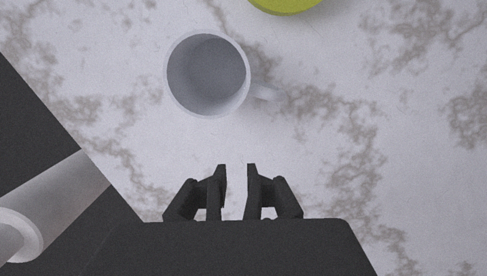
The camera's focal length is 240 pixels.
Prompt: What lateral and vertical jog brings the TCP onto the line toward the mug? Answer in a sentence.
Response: To center the mug on the tool axis, the gripper moves 2.9 centimeters left and 6.0 centimeters up.

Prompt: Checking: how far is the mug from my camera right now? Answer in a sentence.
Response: Along the camera's viewing axis, the mug is 25.0 centimeters out.

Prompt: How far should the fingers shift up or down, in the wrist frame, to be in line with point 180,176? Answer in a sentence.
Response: The gripper's vertical error to point 180,176, expressed in its own frame, is 6.1 centimeters down.

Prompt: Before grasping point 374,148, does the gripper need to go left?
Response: no

